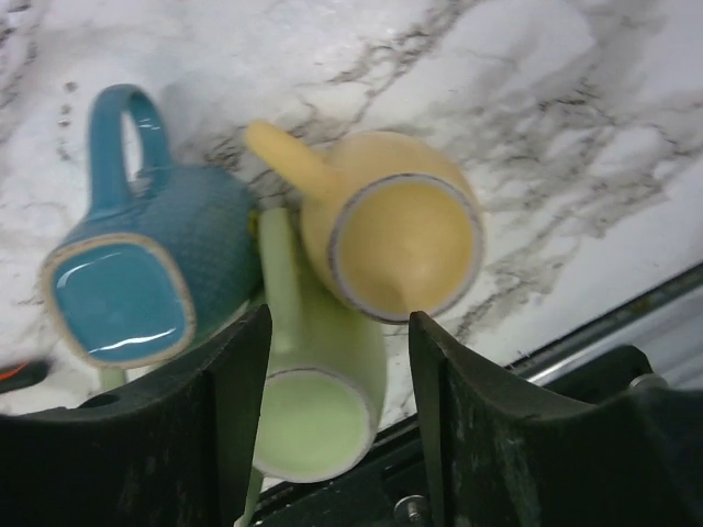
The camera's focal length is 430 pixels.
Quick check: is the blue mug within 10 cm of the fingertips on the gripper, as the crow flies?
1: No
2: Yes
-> 2
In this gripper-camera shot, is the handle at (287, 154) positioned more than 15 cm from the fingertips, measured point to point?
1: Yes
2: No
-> 2
